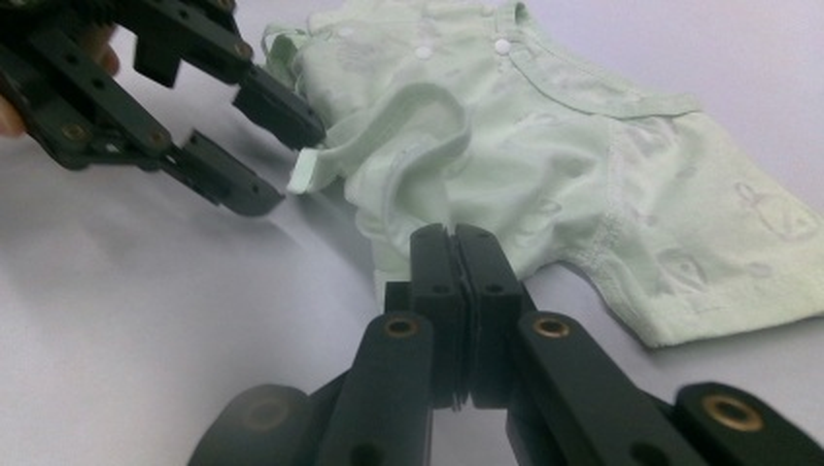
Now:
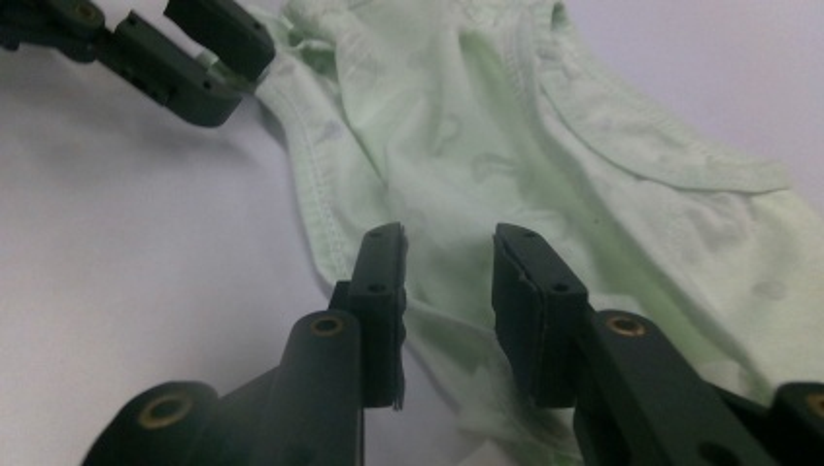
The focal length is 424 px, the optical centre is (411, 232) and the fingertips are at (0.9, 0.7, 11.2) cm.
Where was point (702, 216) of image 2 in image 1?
[638, 134]
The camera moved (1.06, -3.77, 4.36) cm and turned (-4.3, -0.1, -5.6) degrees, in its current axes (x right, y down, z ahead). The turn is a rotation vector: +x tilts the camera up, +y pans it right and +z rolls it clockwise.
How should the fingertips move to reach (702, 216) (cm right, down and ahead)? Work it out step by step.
Match in image 1: (638, 134)
Lens distortion: small
Without the rotation = (638, 134) rotated by (4.3, 0.1, 5.6) degrees = (653, 123)
Disparity in y = 123 - 216 = -93 px
Pixels from centre = 123 - 232 = -109 px
Depth = (focal length × move down - pixels from centre × move ahead) / disparity = (424 × (-3.77) - (-109) × 4.36) / (-93) = (-1598.48 - (-475.24)) / (-93) = -1123.24 / (-93) = 12.1 cm
Right of the camera = (x - centre x) × depth / focal length = (702 - 411) × 12.1 / 424 = 8.3 cm
Down from the camera = (y - centre y) × depth / focal length = (216 - 232) × 12.1 / 424 = -0.5 cm
From the fingertips = (right, down, depth) - fingertips = (8.3, -0.5, 12.1) - (0.9, 0.7, 11.2) = (7.4, -1.2, 0.9) cm
Between the fingers? no
